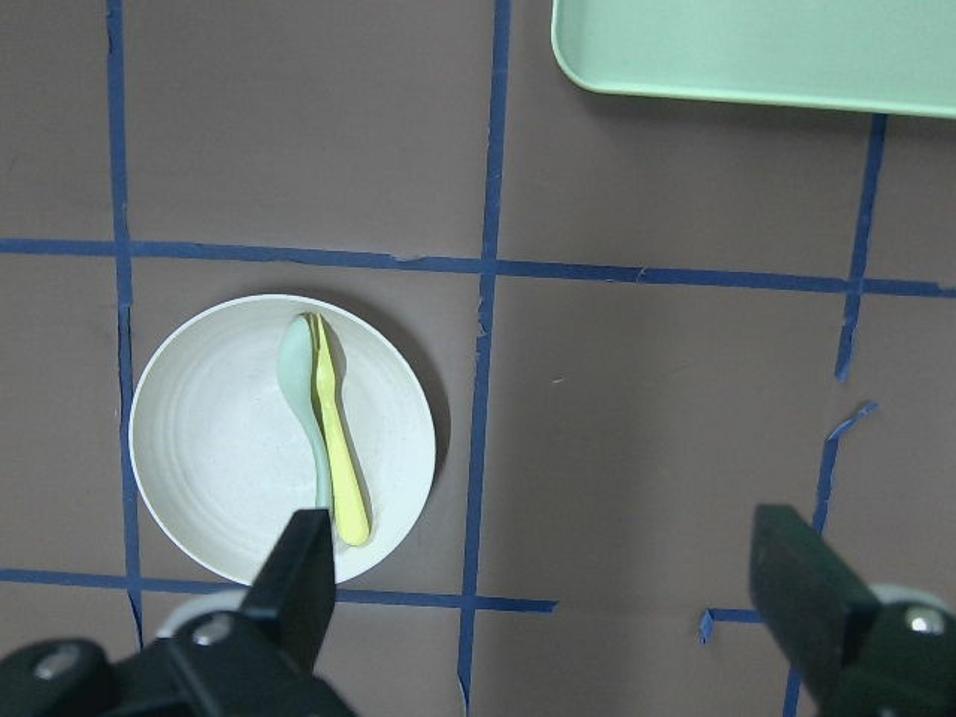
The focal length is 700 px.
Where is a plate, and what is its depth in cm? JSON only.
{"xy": [224, 469], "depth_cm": 48.5}
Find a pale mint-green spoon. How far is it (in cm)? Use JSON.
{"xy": [296, 357], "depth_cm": 45.1}
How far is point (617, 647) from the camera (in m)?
0.503
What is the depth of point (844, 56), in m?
0.426
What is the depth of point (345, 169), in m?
0.446
